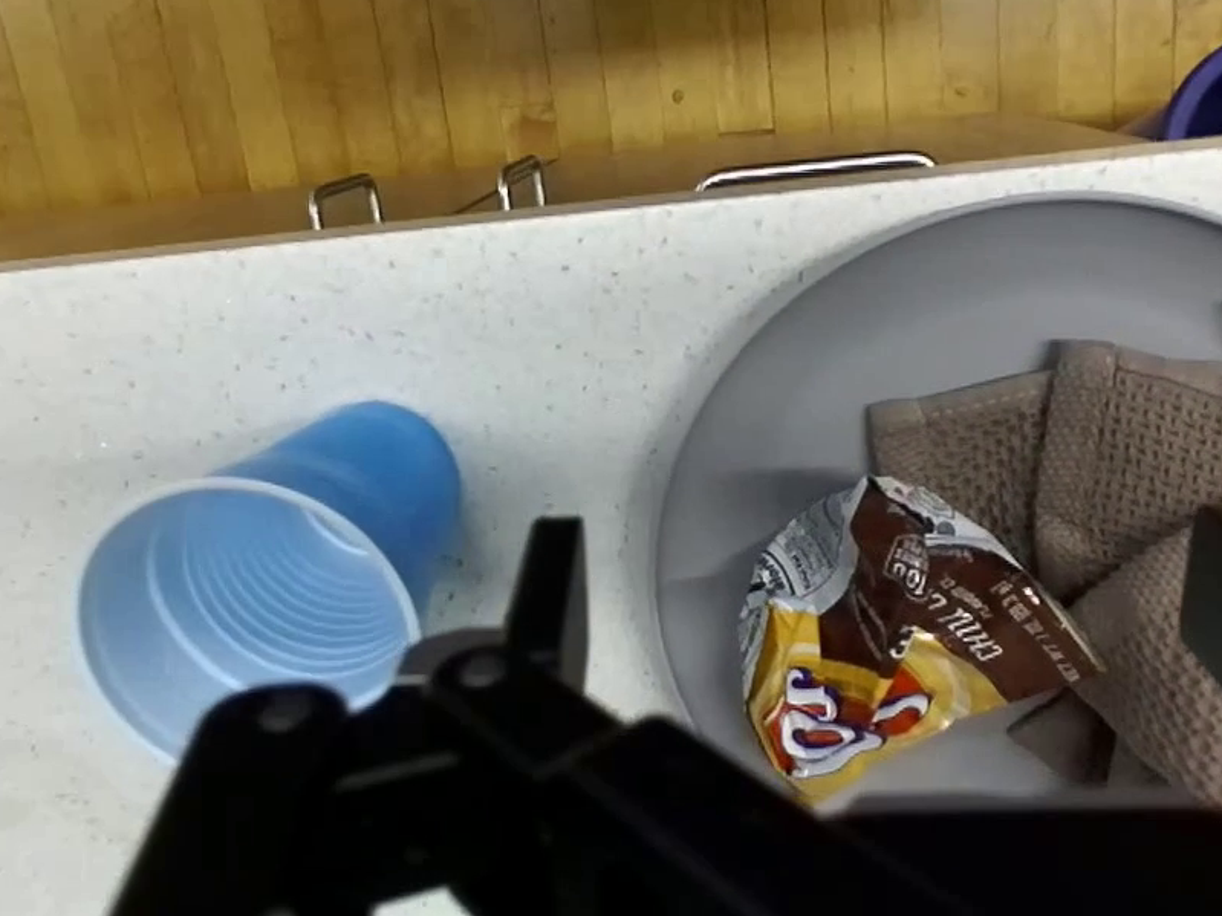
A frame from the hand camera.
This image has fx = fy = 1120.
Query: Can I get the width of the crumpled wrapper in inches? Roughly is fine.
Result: about 4 inches
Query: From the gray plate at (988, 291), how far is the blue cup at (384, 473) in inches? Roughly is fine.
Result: about 8 inches
